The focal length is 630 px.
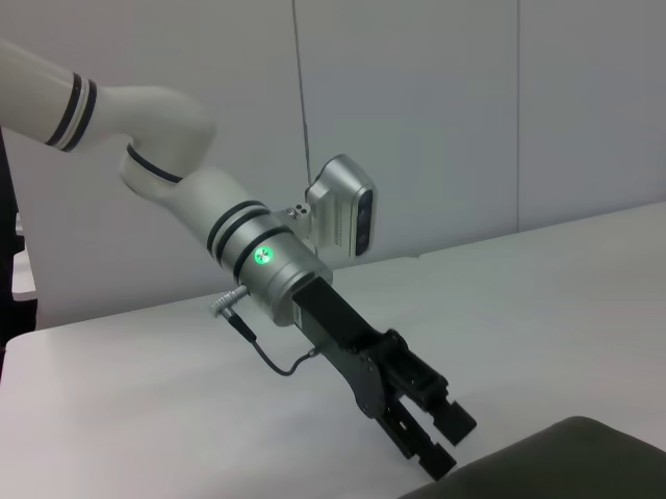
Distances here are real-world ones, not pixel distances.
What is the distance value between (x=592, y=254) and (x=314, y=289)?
2.031 feet

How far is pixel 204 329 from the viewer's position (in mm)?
792

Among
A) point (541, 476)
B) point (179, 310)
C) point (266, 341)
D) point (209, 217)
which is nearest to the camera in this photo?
point (541, 476)

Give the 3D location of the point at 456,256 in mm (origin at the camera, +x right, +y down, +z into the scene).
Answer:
(187, 7, 1006)

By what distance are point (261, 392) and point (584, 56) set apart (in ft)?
2.69

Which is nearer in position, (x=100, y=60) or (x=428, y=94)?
(x=100, y=60)

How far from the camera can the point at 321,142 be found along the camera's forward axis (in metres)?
0.94

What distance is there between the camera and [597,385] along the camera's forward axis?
0.56m

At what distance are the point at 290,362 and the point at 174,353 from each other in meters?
0.15

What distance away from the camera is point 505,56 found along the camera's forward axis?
1.02 metres

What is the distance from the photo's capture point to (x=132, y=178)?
529 millimetres

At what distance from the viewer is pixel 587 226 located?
1.11 meters

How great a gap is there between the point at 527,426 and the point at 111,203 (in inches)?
24.11

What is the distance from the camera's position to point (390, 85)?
961mm

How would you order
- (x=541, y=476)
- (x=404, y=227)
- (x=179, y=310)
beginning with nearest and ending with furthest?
(x=541, y=476) → (x=179, y=310) → (x=404, y=227)

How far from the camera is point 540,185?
1112mm

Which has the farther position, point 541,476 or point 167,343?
point 167,343

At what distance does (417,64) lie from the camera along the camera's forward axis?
96.9cm

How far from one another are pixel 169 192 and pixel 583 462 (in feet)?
1.25

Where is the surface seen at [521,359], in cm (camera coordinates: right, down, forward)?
(18.0, 10.6, 62.3)

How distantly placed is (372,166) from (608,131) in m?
0.46

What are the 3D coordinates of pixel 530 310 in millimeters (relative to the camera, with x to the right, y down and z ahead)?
(226, 69, 749)

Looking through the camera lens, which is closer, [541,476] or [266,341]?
[541,476]
